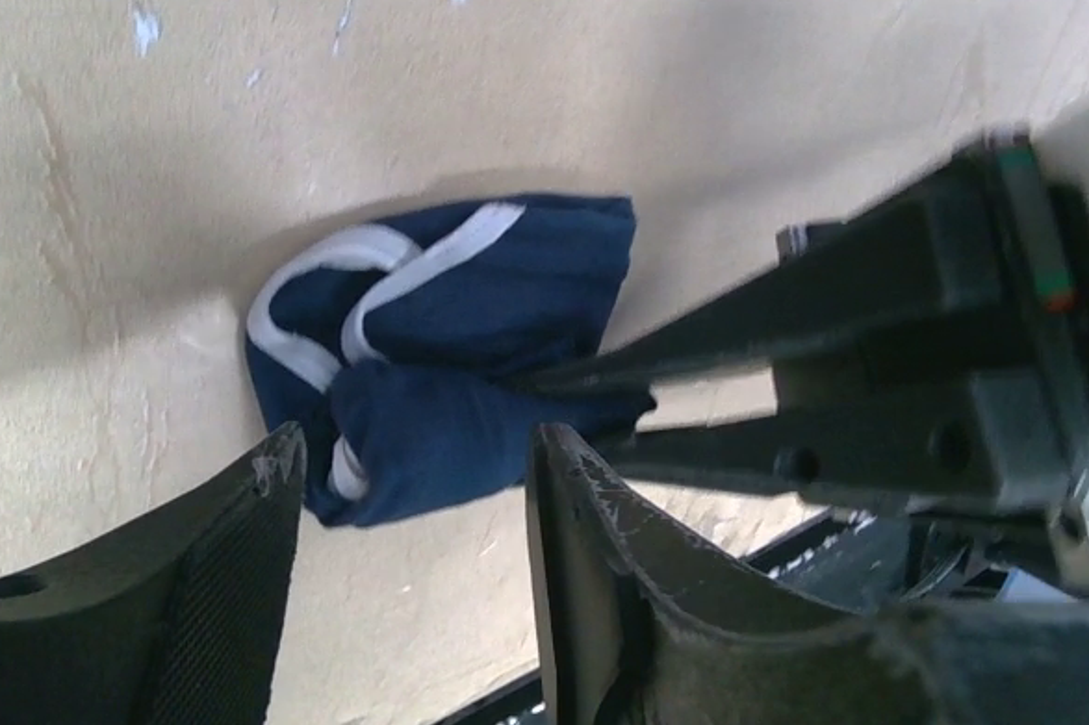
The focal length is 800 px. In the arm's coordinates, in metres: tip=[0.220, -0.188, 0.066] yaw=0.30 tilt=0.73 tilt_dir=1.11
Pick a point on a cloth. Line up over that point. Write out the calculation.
Cloth: at (448, 297)
Going straight down, the gripper lands at: (324, 351)
Offset right in the image ≈ 0.033 m
Offset up in the image ≈ 0.009 m
Image right, in the arm's axes = (cos(yaw), sin(yaw)) = (cos(0.30), sin(0.30)) = (0.955, 0.296)
Image up, in the arm's axes = (-sin(yaw), cos(yaw)) = (-0.296, 0.955)
Move = offset right · image right + offset up · image up = 0.033 · (0.955, 0.296) + 0.009 · (-0.296, 0.955) = (0.029, 0.018) m
Goal = tip + move = (0.220, -0.188) + (0.029, 0.018) = (0.249, -0.170) m
Distance to move = √(0.029² + 0.018²) = 0.034 m
Already lined up (within 0.02 m)? 0.034 ≥ 0.02, so no
